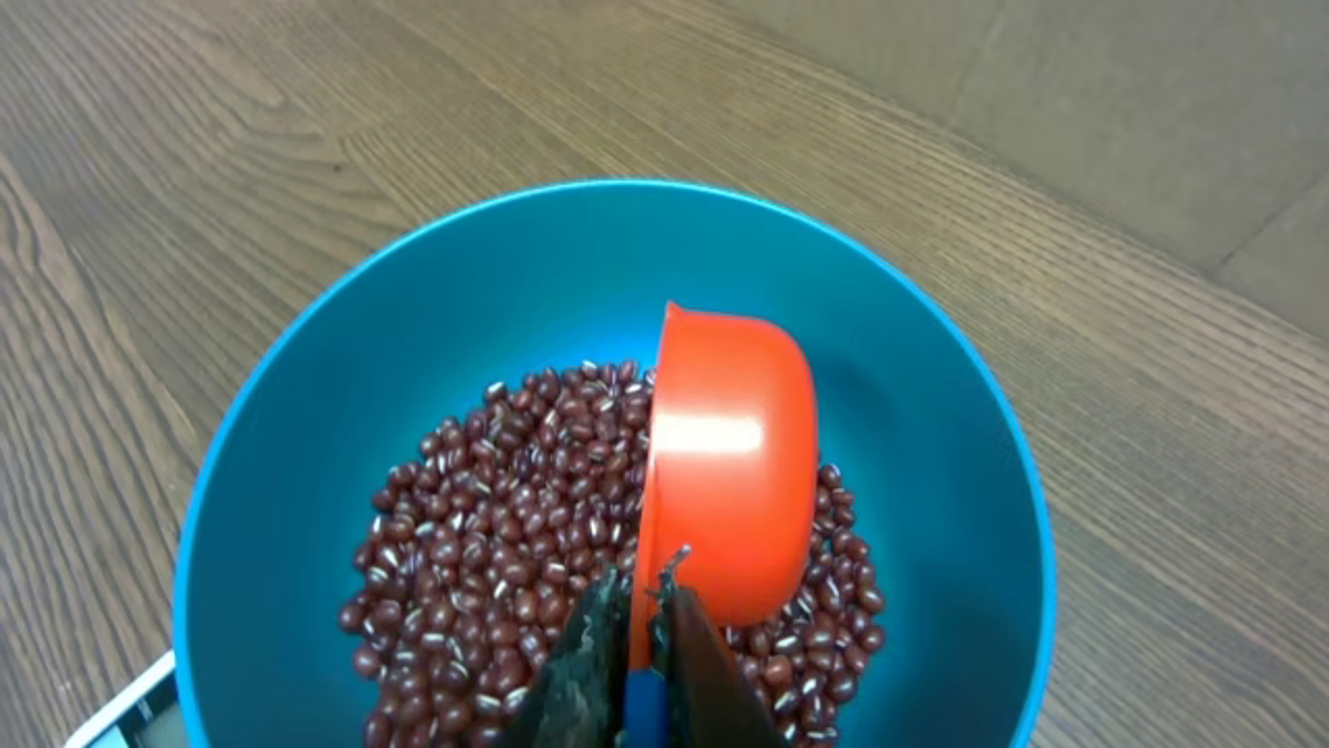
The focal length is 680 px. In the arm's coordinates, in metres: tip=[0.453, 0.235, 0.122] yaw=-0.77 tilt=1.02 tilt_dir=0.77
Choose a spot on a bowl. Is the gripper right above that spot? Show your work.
Bowl: at (528, 283)
Spot straight below the gripper: (635, 723)
Error right in the image ~ -0.035 m
Error up in the image ~ 0.102 m
Image right, in the arm's axes = (cos(yaw), sin(yaw)) = (cos(-0.77), sin(-0.77)) = (0.718, -0.696)
Image up, in the arm's axes = (-sin(yaw), cos(yaw)) = (0.696, 0.718)
Move = error right * image right + error up * image up = -0.035 * (0.718, -0.696) + 0.102 * (0.696, 0.718) = (0.046, 0.098) m
Target = tip + move = (0.453, 0.235) + (0.046, 0.098) = (0.499, 0.333) m
Distance to move = sqrt(0.046**2 + 0.098**2) = 0.108 m
Lined up (within 0.02 m)? 0.108 >= 0.02, so no
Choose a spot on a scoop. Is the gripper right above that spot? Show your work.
Scoop: at (731, 468)
Spot straight below the gripper: (635, 723)
Error right in the image ~ 0.012 m
Error up in the image ~ 0.025 m
Image right, in the arm's axes = (cos(yaw), sin(yaw)) = (cos(-0.77), sin(-0.77)) = (0.718, -0.696)
Image up, in the arm's axes = (-sin(yaw), cos(yaw)) = (0.696, 0.718)
Move = error right * image right + error up * image up = 0.012 * (0.718, -0.696) + 0.025 * (0.696, 0.718) = (0.026, 0.010) m
Target = tip + move = (0.453, 0.235) + (0.026, 0.010) = (0.479, 0.245) m
Distance to move = sqrt(0.026**2 + 0.010**2) = 0.028 m
Lined up (within 0.02 m)? 0.028 >= 0.02, so no
